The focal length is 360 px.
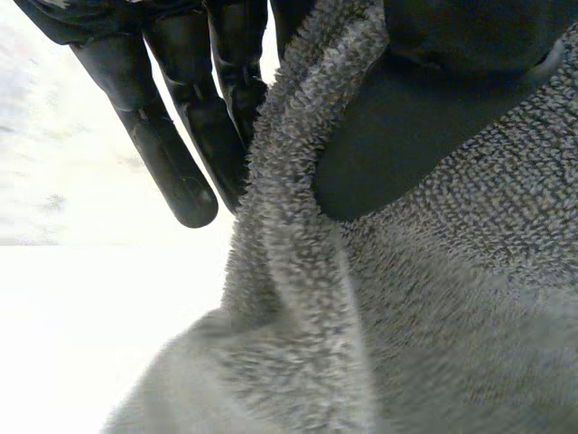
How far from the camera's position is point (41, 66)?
508mm

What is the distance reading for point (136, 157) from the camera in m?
0.648

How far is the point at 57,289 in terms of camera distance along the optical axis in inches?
16.95

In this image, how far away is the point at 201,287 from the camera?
575mm

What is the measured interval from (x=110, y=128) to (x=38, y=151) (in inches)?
4.61

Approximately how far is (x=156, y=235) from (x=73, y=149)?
22.1cm

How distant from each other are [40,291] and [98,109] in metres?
0.314

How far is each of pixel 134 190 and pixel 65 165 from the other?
0.124 meters

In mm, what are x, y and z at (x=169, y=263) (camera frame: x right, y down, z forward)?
(-217, 78, 637)

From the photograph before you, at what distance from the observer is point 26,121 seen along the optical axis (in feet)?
1.659

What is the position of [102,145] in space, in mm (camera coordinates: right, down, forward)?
(-317, -127, 596)

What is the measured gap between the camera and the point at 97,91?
1.882ft

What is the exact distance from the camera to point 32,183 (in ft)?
1.719

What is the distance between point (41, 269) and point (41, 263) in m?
0.023

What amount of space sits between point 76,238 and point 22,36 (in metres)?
0.301

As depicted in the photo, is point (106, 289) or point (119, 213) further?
point (119, 213)

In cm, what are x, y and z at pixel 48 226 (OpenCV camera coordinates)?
(-37.9, 1.0, 55.2)

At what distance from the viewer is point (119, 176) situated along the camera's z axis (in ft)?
2.066

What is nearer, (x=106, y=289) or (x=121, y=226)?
(x=106, y=289)

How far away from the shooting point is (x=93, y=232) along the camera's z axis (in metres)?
0.609
